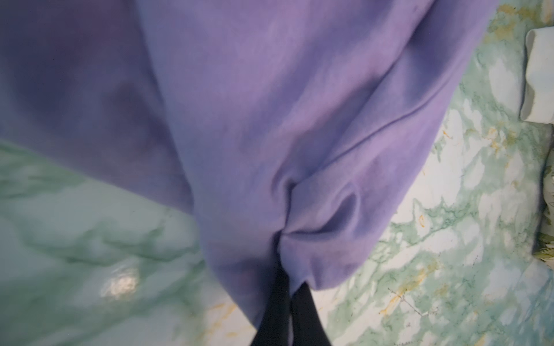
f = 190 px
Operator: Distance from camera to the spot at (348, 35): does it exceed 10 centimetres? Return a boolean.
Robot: False
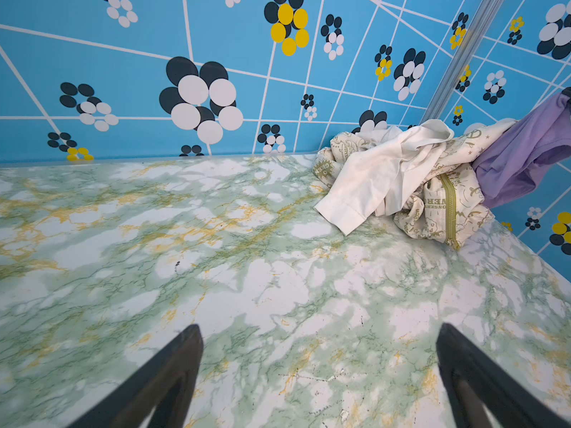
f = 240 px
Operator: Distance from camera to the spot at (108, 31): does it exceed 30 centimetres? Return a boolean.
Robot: True
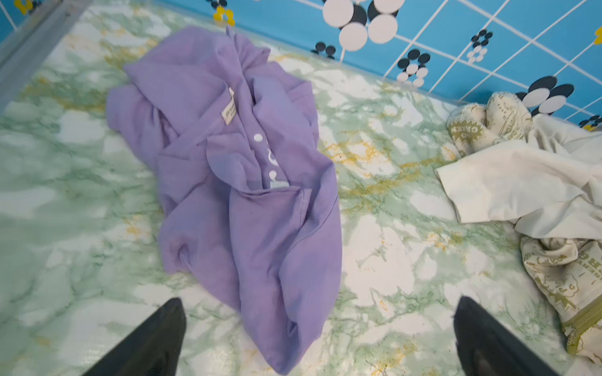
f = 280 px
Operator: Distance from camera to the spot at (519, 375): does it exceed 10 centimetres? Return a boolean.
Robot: False
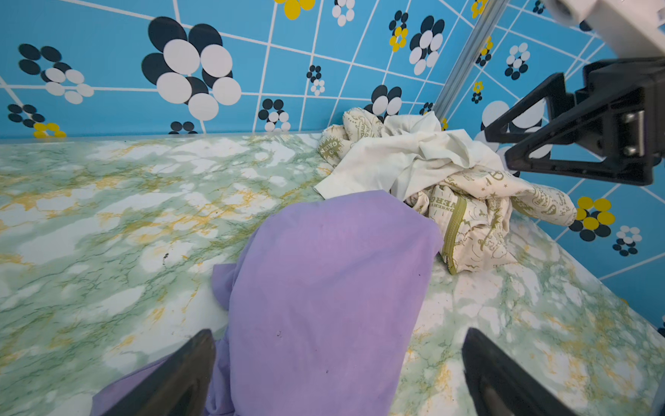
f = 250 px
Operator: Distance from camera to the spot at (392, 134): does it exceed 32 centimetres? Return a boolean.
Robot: True
